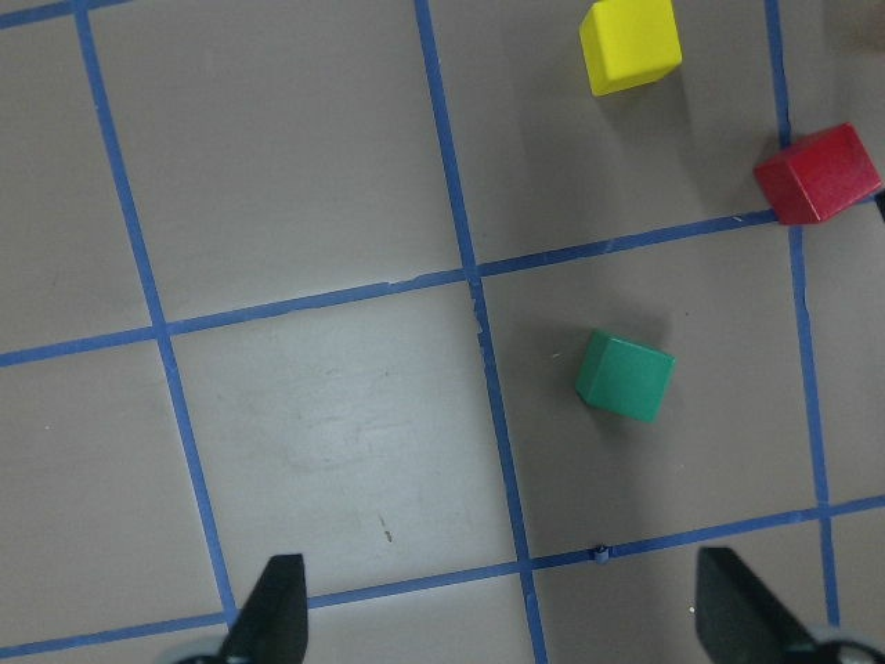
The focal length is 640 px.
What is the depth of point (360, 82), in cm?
45.8
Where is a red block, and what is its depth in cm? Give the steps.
Position in the image: (824, 172)
Edge pixels: (799, 142), (837, 212)
Span in the image = sqrt((837 - 799)^2 + (212 - 142)^2) = 80 px
True span ≈ 5.4 cm
Depth = focal length * true span / span in the image = 640 * 5.4 / 80 = 43.2 cm
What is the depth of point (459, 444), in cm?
49.9
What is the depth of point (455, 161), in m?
0.47
